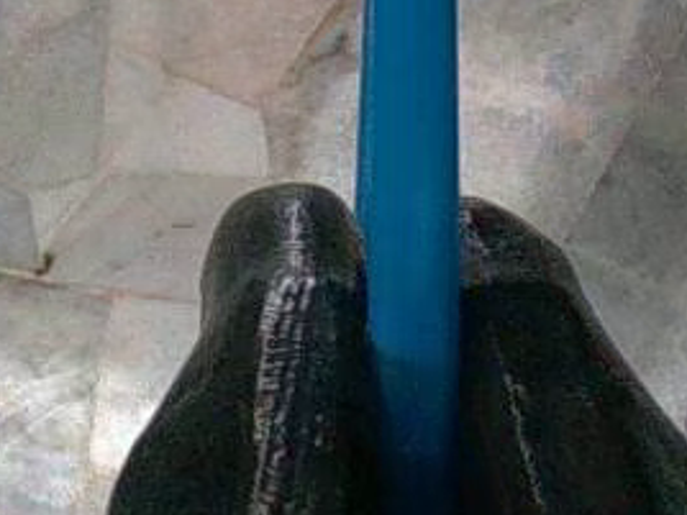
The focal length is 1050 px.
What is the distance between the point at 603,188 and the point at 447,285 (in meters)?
0.775

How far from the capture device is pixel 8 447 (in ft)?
2.814

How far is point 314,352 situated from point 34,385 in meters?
0.852

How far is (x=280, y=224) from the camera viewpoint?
0.257 feet

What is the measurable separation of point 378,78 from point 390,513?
0.035m

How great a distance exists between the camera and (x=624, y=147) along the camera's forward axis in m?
0.831

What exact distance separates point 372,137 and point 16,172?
93.5 centimetres

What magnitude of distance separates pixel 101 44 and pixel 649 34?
1.685ft

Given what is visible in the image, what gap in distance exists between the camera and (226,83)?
947 mm

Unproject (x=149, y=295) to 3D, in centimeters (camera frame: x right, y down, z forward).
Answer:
(-16.5, 3.1, 87.9)

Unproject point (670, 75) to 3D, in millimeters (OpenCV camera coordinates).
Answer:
(265, -149, 843)

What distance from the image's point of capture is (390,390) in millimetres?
70

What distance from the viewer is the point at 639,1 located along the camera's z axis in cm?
88.1

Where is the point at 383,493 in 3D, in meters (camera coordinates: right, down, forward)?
(0.002, 0.015, 0.069)

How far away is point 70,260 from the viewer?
2.990ft

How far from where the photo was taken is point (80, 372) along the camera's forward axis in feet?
2.845

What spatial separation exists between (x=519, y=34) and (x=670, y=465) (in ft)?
2.836

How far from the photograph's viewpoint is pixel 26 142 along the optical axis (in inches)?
38.30
